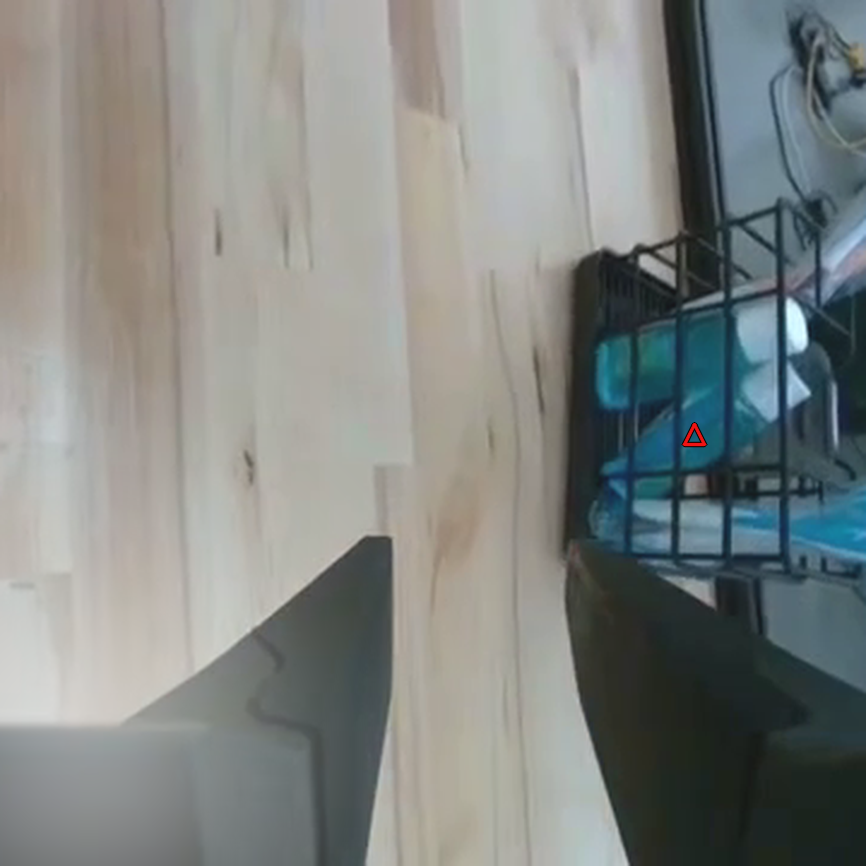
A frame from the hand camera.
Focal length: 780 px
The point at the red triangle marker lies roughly 25 centimeters from the fingertips.
